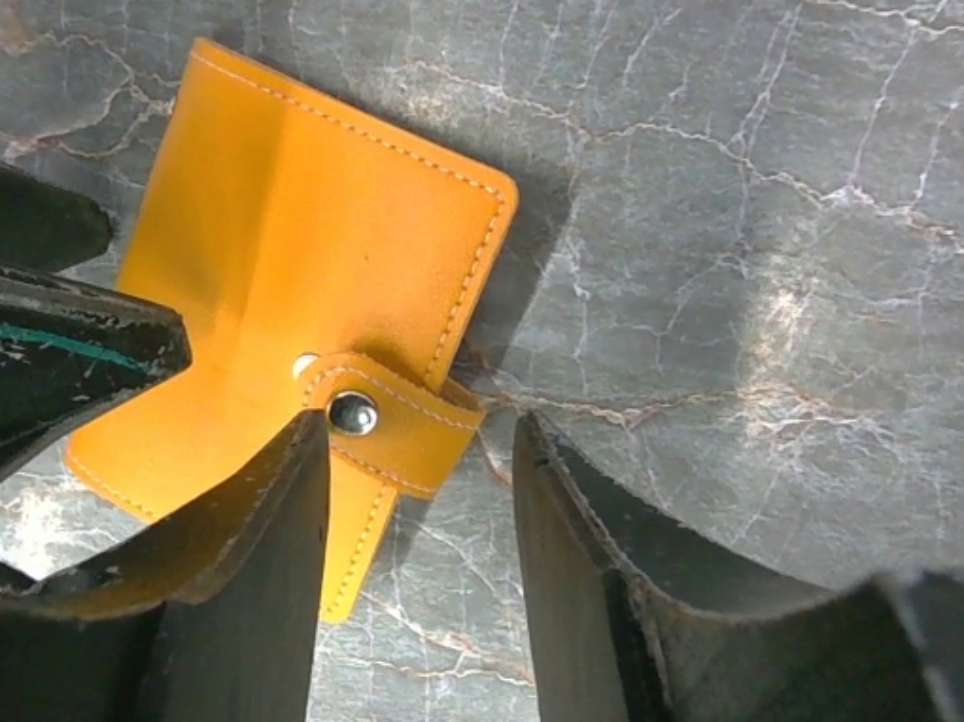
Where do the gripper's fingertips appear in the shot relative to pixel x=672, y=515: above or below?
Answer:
Above.
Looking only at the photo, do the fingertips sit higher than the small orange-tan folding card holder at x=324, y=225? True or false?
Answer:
False.
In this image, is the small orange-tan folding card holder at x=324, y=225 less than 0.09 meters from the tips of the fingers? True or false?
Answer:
True.
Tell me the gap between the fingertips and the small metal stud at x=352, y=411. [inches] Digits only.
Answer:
0.7
